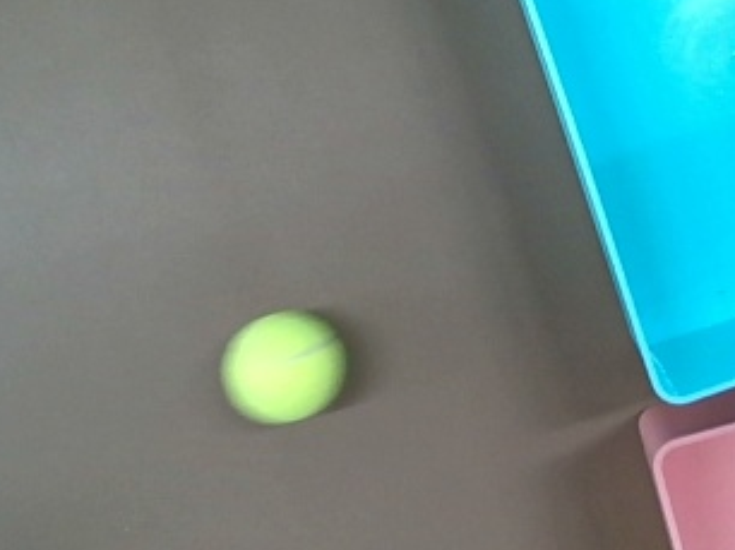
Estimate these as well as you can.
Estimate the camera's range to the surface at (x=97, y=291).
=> 600 mm
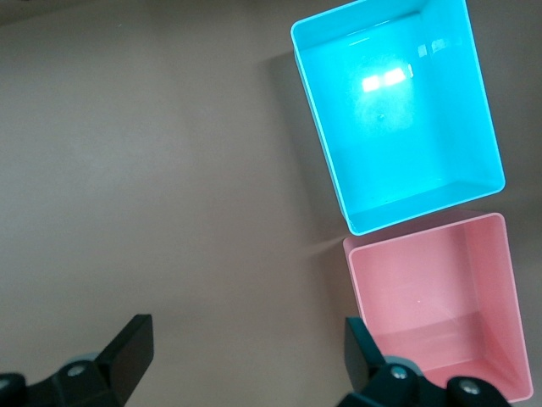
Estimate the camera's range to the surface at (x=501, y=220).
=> 486 mm
